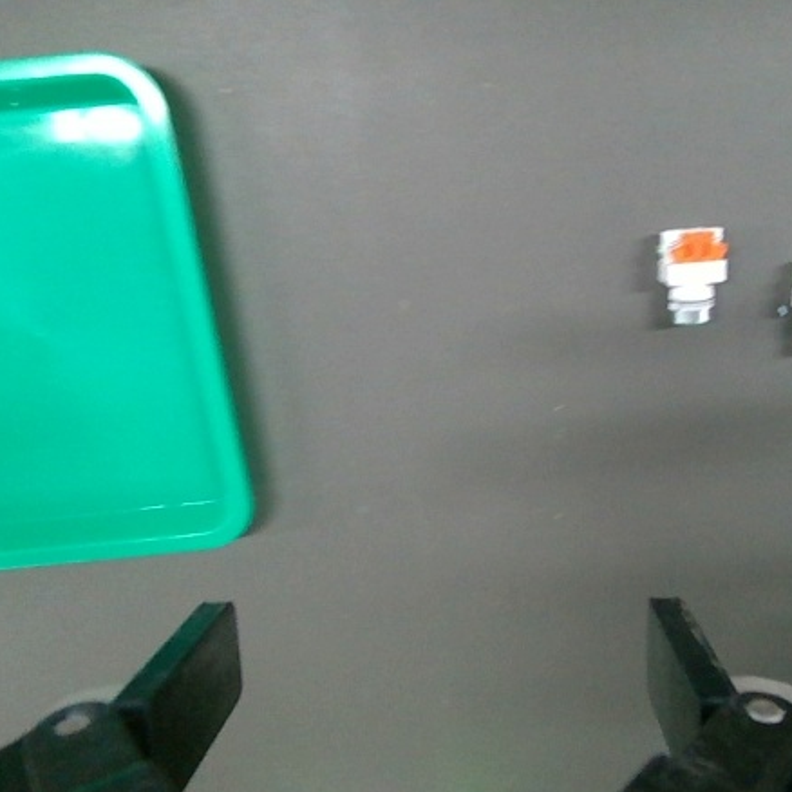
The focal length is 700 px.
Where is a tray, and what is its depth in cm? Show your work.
Pixel: (73, 436)
Opposite edges: (35, 58), (81, 560)
Size in pixels = √((81 − 35)² + (560 − 58)²) = 504 px
Real size ≈ 33.5 cm
Depth = focal length × real size ÷ size in pixels = 700 × 33.5 ÷ 504 = 46.5 cm
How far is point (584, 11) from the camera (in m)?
0.433
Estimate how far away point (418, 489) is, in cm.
52.4
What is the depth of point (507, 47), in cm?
43.8
